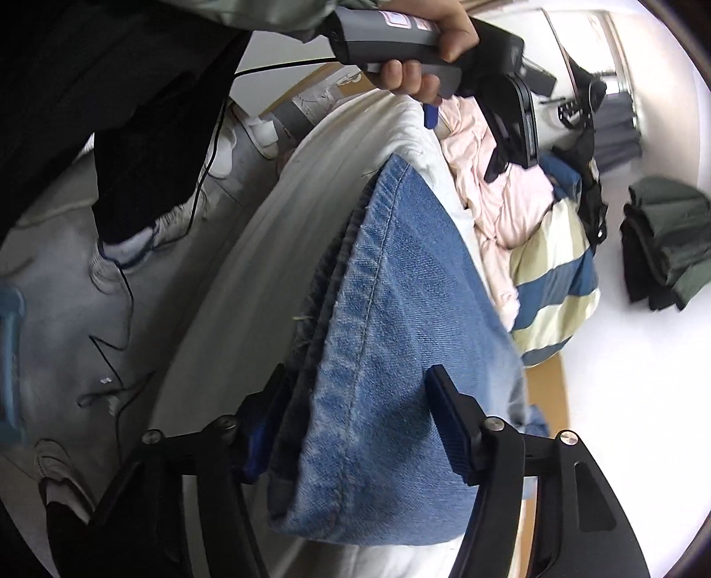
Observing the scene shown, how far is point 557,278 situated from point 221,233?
0.913m

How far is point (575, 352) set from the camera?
3.036ft

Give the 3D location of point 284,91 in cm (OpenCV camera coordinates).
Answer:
(-13.5, -38.0, 38.2)

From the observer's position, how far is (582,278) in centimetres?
66.6

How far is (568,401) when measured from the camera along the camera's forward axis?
84.6cm

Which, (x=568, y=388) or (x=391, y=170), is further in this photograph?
(x=568, y=388)

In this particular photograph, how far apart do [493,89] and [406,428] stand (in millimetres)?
226

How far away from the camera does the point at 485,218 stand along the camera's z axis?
2.089 feet

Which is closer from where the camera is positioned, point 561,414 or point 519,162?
point 519,162

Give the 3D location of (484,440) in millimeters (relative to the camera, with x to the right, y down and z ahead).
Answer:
(39, 43, 69)

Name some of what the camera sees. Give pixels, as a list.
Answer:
- jeans (400, 289)

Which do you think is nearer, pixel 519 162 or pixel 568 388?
pixel 519 162

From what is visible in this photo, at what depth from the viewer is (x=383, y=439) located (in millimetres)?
92

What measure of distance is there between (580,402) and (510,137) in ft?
3.908

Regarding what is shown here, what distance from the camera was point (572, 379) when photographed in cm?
88.1

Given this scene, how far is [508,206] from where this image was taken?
0.629 meters

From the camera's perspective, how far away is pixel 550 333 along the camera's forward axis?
779 mm
